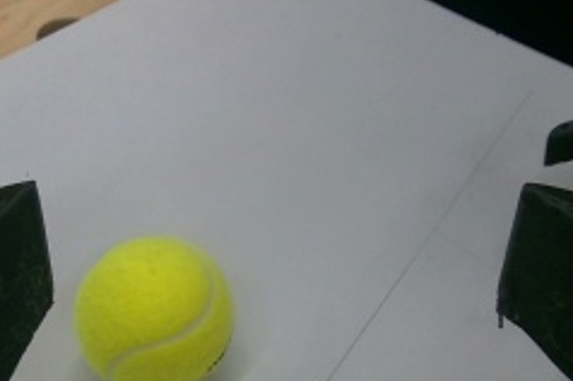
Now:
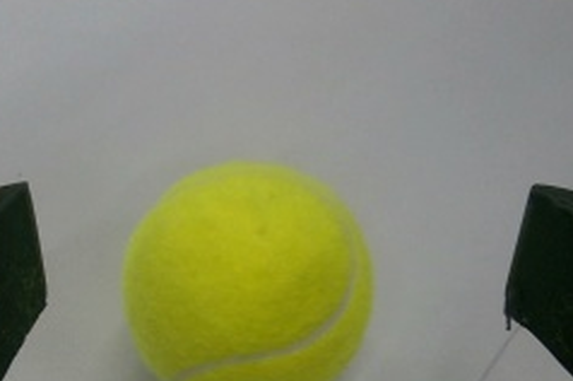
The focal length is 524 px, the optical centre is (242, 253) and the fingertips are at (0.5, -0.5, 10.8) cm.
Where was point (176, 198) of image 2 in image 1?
[104, 261]
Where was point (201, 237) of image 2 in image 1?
[117, 277]
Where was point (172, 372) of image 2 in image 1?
[105, 365]
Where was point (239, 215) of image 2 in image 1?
[139, 263]
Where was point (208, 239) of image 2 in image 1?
[121, 278]
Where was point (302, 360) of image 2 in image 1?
[181, 348]
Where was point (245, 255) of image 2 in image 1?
[142, 285]
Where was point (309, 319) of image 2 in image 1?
[182, 319]
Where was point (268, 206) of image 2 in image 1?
[156, 257]
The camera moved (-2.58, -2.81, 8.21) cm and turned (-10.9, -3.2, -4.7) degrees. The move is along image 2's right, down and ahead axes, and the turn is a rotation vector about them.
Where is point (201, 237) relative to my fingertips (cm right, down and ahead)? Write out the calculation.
In image 1: (117, 277)
Lens distortion: small
Without the rotation = (117, 277) rotated by (10.9, 3.2, 4.7) degrees = (149, 168)
Parallax in y = 168 - 237 = -69 px
Pixels from centre = 168 - 253 = -85 px
Depth = (focal length · move down - pixels from centre · move ahead) / parallax = (524 · (-2.81) - (-85) · 8.21) / (-69) = (-1472.44 - (-697.85)) / (-69) = -774.59 / (-69) = 11.2 cm
Right of the camera = (x - centre x) · depth / focal length = (201 - 242) · 11.2 / 524 = -0.9 cm
Down from the camera = (y - centre y) · depth / focal length = (237 - 253) · 11.2 / 524 = -0.3 cm
From the fingertips = (right, down, depth) - fingertips = (-0.9, -0.3, 11.2) - (0.5, -0.5, 10.8) = (-1.4, 0.2, 0.4) cm
Is that point where the fingertips would close? yes
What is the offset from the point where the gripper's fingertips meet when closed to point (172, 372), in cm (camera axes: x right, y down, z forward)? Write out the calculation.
In image 1: (105, 365)
Lens distortion: small
Without the rotation = (105, 365) rotated by (10.9, 3.2, 4.7) degrees = (134, 253)
Parallax in y = 253 - 372 = -119 px
Pixels from centre = 253 - 253 = 0 px
Depth = (focal length · move down - pixels from centre · move ahead) / parallax = (524 · (-2.81) - 0 · 8.21) / (-119) = (-1472.44 - 0) / (-119) = -1472.44 / (-119) = 12.4 cm
Right of the camera = (x - centre x) · depth / focal length = (172 - 242) · 12.4 / 524 = -1.7 cm
Down from the camera = (y - centre y) · depth / focal length = (372 - 253) · 12.4 / 524 = 2.8 cm
From the fingertips = (right, down, depth) - fingertips = (-1.7, 2.8, 12.4) - (0.5, -0.5, 10.8) = (-2.2, 3.3, 1.6) cm
Is that point where the fingertips would close? no
